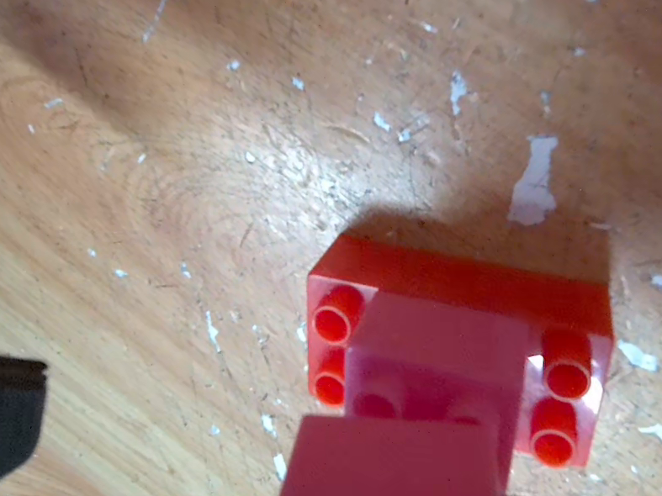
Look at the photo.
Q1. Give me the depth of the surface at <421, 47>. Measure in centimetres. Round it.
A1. It's roughly 12 cm from the lens.

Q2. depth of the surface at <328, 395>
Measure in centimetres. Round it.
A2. The camera is 13 cm from the surface at <328, 395>.

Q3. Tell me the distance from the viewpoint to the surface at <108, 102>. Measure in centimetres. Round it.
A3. That's 15 cm.

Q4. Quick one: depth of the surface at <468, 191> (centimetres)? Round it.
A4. 12 cm from the camera.

